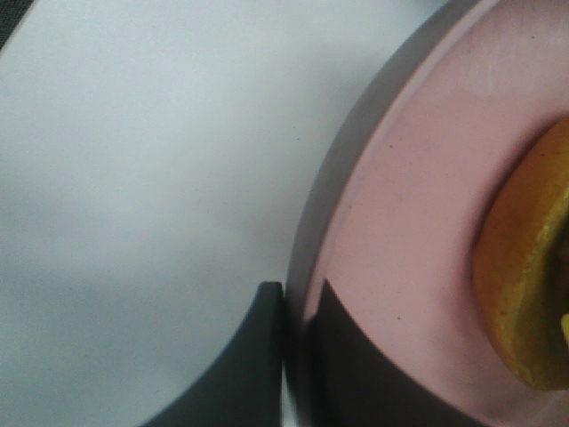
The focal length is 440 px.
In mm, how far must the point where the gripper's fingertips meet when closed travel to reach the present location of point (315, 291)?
29

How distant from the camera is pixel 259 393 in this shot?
66mm

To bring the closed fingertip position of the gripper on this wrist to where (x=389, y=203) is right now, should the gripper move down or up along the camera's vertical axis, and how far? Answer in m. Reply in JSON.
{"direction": "up", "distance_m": 0.030}

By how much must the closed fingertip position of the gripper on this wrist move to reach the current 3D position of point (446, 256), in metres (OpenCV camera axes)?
(0.050, -0.013, 0.019)

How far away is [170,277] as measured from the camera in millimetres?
193

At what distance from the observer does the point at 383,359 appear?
3.22 inches

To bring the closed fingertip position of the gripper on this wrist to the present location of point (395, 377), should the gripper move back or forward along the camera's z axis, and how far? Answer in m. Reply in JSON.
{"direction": "back", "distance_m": 0.045}

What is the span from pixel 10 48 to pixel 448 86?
144mm

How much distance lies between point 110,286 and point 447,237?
5.24 inches

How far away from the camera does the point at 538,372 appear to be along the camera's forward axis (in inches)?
5.64

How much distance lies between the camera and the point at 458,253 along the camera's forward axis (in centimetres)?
14.2

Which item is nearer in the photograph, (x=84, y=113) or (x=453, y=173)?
(x=453, y=173)

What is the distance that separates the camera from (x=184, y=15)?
0.178 metres

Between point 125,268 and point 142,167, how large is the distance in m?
0.042

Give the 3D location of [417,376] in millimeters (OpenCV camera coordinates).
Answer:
(41, 55, 139)

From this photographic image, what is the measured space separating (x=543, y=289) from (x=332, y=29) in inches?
5.57

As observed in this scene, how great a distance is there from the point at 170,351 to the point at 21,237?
0.259ft

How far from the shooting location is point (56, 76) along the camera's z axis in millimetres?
162

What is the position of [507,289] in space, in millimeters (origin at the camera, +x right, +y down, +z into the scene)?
(67, 28, 136)

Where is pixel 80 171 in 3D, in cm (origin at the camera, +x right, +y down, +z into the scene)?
(-7.9, -1.0, 17.2)

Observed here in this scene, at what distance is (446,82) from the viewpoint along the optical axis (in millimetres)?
114

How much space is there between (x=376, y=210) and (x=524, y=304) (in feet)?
0.188

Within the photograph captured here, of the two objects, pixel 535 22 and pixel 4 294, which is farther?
pixel 4 294

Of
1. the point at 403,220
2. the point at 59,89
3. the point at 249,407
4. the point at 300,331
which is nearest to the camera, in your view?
the point at 249,407

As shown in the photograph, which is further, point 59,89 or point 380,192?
point 59,89

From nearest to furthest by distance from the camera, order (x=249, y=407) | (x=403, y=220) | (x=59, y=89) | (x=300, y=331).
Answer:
(x=249, y=407)
(x=300, y=331)
(x=403, y=220)
(x=59, y=89)

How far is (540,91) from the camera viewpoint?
0.425 feet
